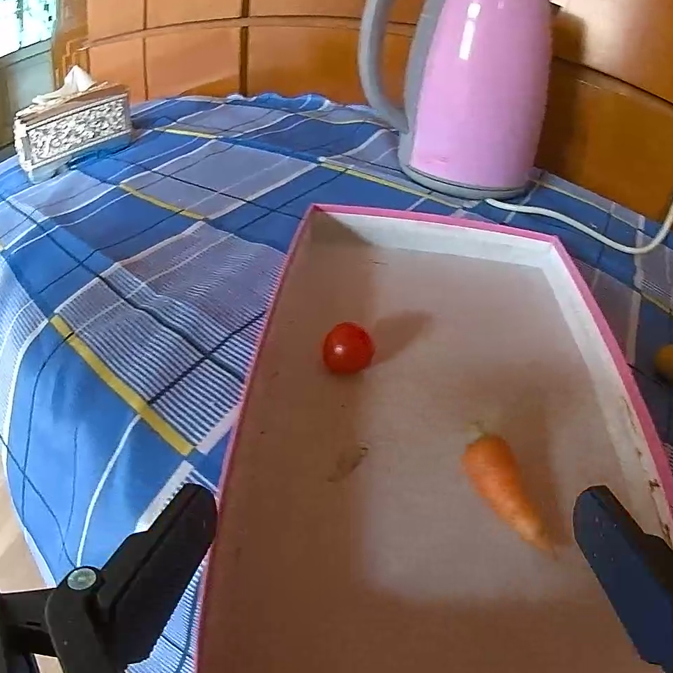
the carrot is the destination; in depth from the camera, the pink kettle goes closer
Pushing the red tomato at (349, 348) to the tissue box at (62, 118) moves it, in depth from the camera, farther
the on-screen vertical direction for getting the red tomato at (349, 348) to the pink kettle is up
